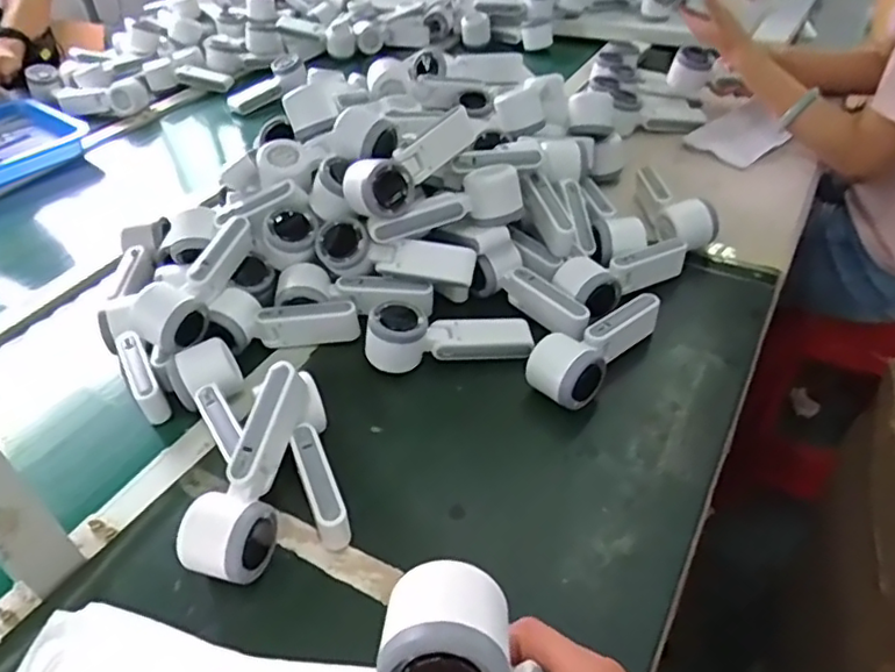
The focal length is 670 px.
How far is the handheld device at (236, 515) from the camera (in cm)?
53.2
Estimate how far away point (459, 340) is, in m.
0.649
